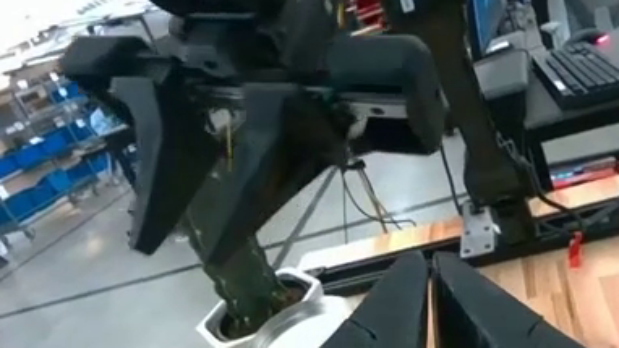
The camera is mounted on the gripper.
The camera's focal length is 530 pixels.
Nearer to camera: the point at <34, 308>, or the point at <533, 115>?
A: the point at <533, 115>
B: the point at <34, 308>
A
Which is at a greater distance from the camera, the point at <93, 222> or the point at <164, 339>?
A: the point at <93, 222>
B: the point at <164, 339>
A
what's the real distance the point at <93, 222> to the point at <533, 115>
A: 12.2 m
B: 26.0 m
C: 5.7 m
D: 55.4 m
C
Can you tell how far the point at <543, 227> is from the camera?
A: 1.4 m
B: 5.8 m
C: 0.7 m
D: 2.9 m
C
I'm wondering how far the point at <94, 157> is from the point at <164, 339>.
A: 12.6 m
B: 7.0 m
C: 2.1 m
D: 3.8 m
D
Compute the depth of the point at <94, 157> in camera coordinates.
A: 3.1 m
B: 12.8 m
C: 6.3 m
C
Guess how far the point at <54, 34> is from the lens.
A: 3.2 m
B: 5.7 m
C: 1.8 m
B
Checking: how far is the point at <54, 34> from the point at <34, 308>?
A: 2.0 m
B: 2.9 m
B
